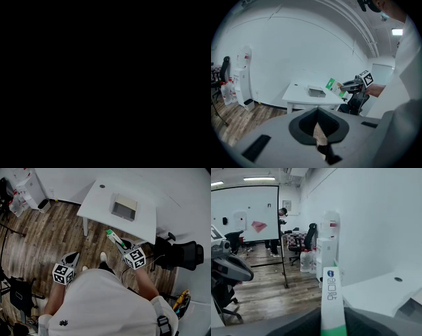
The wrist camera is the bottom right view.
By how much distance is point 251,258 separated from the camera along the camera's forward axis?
3.027 m

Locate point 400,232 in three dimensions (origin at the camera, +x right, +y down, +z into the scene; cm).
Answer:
(66.6, -17.0, 64.8)

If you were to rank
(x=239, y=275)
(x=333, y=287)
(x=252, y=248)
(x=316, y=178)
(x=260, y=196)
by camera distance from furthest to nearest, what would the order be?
(x=252, y=248) > (x=316, y=178) > (x=260, y=196) > (x=239, y=275) > (x=333, y=287)

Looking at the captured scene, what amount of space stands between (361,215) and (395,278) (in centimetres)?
79.9

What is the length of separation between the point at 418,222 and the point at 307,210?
3.384 metres

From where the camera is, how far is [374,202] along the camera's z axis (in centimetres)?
87.7

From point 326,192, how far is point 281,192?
3.508 metres

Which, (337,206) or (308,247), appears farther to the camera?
(308,247)

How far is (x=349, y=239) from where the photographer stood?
135.5cm

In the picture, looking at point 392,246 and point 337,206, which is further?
point 337,206

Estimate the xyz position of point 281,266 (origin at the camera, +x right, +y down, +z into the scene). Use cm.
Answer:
(-87.5, 36.3, 252.4)

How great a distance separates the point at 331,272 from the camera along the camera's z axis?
0.126 meters

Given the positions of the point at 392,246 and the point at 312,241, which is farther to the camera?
the point at 312,241

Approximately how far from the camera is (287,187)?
4.523 metres

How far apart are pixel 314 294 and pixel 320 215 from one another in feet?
5.744

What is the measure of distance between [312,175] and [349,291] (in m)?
3.509

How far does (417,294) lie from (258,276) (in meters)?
2.479

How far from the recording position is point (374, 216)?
905mm

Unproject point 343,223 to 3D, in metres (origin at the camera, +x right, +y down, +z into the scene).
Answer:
(0.393, -0.443, 1.473)

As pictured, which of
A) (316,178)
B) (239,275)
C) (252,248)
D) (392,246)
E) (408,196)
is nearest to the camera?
(239,275)

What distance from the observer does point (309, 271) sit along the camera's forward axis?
226.9 cm

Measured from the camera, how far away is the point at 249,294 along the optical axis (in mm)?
1515

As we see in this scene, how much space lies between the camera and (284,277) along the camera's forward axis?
2050mm
